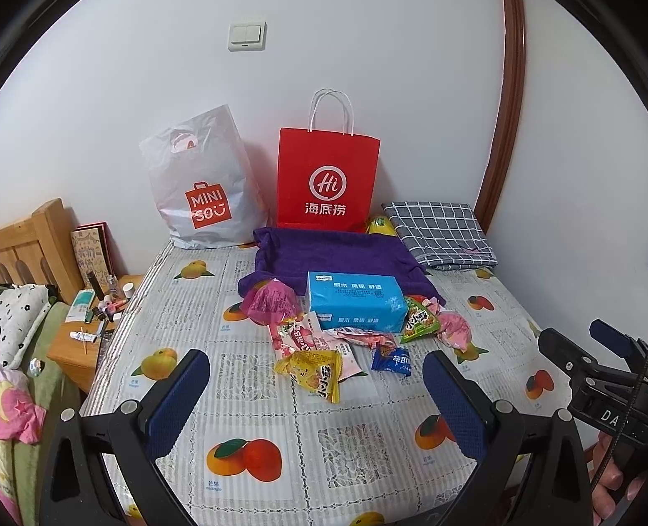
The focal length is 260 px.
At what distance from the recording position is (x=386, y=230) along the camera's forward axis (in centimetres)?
66.1

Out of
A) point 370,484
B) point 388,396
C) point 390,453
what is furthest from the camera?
point 388,396

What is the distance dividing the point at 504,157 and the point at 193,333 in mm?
981

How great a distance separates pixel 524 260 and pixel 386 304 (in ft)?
2.00

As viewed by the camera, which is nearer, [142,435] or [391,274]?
[142,435]

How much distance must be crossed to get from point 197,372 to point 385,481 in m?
0.25

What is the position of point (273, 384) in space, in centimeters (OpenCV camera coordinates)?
(-6.5, 15.5, 29.8)

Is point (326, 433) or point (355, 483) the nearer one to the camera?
point (355, 483)

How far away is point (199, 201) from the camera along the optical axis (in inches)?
19.85

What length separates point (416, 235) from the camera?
644 millimetres

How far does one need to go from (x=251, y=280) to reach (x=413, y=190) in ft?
1.85

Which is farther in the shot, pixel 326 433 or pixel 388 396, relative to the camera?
pixel 388 396

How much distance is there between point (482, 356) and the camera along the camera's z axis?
367 millimetres

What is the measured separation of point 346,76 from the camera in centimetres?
52.0

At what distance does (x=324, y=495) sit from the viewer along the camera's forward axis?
18.3 centimetres

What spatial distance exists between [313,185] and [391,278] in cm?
28.0

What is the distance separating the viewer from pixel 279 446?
22.8 centimetres

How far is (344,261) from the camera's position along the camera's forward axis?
0.57 metres

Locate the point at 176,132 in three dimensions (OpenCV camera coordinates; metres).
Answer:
(-0.279, -0.258, 0.385)

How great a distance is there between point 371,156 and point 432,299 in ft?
1.12

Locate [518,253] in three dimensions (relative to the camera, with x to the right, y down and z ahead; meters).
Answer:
(0.634, -0.044, 0.657)

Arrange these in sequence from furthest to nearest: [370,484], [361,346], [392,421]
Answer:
[361,346], [392,421], [370,484]

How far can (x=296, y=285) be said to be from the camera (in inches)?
17.60
